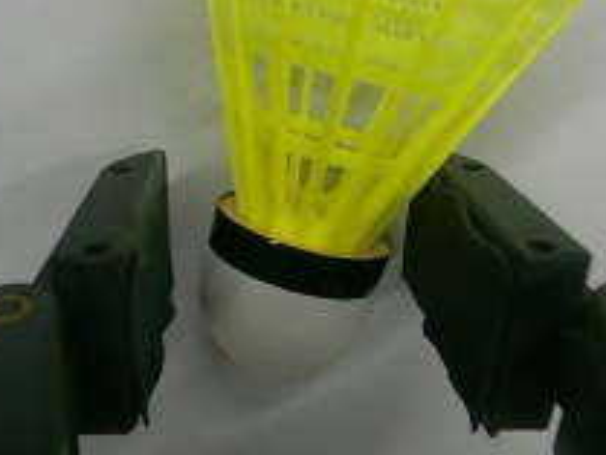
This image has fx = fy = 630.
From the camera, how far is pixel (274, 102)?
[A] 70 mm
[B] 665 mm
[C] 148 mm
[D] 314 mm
A
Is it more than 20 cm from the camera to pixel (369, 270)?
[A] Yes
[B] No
B
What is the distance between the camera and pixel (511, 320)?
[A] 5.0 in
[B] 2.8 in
B
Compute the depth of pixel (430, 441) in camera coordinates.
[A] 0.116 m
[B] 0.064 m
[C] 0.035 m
A
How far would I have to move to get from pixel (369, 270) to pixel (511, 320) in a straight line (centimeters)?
1.8 cm.
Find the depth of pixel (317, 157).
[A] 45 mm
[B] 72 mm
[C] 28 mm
B
